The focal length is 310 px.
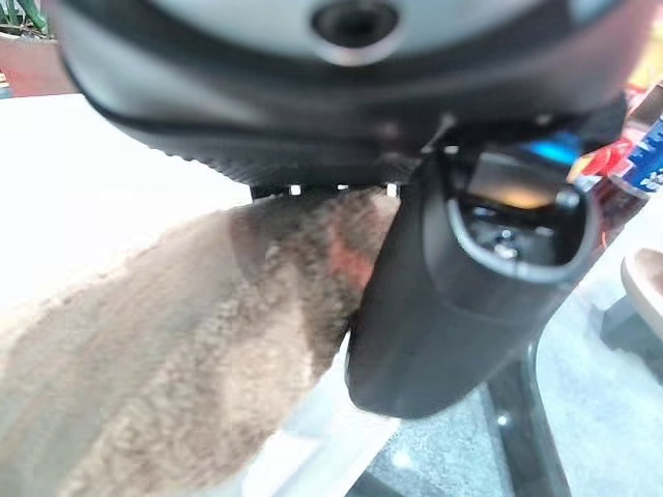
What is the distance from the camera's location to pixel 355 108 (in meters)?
0.053

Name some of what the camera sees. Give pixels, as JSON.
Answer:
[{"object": "fuzzy brown cloth", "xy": [177, 343]}]

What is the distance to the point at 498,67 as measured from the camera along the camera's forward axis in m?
0.047

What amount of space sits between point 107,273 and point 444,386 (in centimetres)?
9.5

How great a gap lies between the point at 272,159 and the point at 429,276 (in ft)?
0.136

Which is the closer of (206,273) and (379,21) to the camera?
(379,21)

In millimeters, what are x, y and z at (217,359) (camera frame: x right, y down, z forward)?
(-33, 25, 78)

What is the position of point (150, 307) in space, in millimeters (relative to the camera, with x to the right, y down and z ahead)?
(-52, 12, 82)

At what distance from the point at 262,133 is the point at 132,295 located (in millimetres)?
60

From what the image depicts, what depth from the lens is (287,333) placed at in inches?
3.39

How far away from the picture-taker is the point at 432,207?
6.1 centimetres

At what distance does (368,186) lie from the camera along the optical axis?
88mm

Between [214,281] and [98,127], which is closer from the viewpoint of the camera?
[214,281]

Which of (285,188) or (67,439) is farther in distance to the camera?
(285,188)

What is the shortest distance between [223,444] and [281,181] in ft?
0.224

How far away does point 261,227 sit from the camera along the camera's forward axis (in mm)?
91

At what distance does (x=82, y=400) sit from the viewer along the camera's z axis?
71mm

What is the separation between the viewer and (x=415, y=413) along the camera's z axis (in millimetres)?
90
